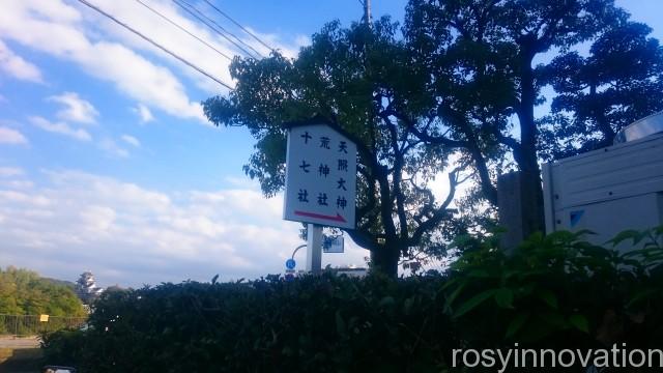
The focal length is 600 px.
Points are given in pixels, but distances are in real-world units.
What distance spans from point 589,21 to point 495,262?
1601 cm

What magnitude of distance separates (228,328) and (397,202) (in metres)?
14.0

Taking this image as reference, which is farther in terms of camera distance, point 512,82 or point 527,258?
point 512,82

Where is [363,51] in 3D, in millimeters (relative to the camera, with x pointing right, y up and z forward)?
(809, 3460, 15391)

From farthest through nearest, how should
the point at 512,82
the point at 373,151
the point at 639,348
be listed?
the point at 373,151
the point at 512,82
the point at 639,348

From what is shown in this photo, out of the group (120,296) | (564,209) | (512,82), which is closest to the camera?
(564,209)

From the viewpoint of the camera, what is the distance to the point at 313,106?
15.2 m

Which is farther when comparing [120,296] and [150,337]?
[120,296]

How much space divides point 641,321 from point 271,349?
7.01 feet

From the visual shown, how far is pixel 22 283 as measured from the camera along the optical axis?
58.7 metres

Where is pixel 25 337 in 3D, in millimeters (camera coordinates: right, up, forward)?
(-18265, -8993, 35875)

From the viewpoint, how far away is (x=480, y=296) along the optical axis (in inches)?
83.8

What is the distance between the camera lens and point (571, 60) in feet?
55.3

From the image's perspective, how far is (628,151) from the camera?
436 centimetres

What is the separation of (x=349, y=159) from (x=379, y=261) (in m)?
9.50

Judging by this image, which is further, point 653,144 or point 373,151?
point 373,151

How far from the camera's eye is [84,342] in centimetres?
624

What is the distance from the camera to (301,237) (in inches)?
765

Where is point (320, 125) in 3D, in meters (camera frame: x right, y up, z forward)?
(-0.14, 0.78, 7.73)

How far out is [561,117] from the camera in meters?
17.6

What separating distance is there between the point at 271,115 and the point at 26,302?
3695 cm

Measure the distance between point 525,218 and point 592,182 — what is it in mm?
630

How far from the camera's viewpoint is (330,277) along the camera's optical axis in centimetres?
377
